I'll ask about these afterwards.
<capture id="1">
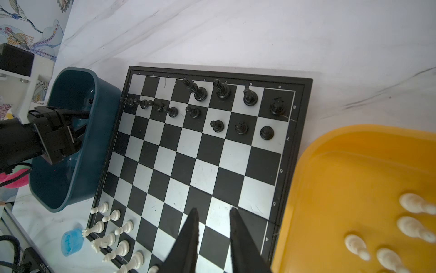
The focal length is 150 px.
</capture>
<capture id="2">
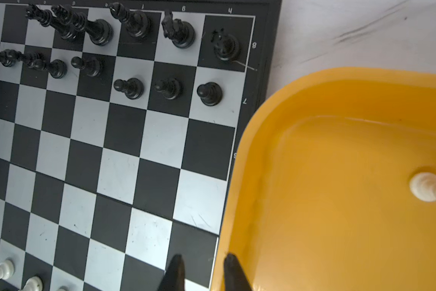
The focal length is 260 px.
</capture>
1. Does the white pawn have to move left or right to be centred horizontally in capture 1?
Left.
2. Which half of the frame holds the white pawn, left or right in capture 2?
Right.
